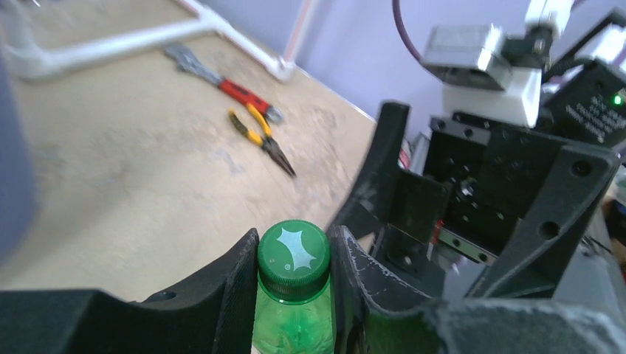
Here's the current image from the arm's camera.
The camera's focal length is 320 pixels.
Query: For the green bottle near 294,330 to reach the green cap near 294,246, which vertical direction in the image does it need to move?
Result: up
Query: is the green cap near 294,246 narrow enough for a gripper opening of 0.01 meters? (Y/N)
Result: N
